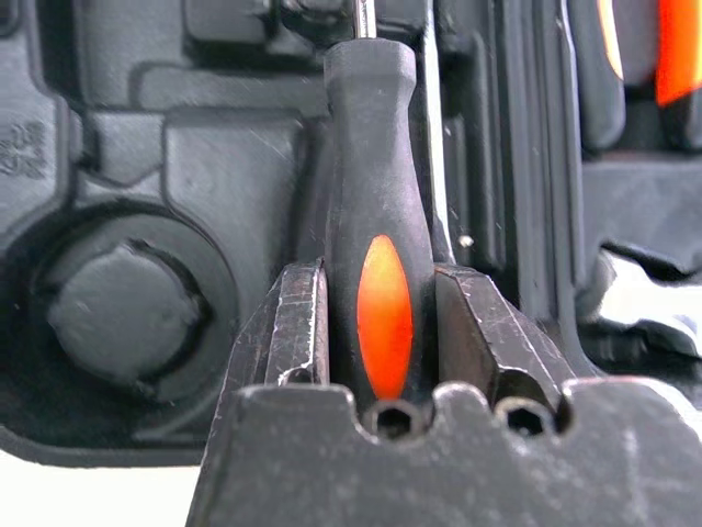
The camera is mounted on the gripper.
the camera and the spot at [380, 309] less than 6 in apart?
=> Yes
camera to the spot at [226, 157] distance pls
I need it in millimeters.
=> Estimated at 107 mm.
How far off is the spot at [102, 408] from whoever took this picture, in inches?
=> I'd say 3.9 in.
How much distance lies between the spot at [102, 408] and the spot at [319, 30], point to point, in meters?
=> Close to 0.108 m.
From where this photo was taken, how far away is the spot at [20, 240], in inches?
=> Close to 3.8 in.
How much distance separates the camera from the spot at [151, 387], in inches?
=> About 4.0 in from the camera.
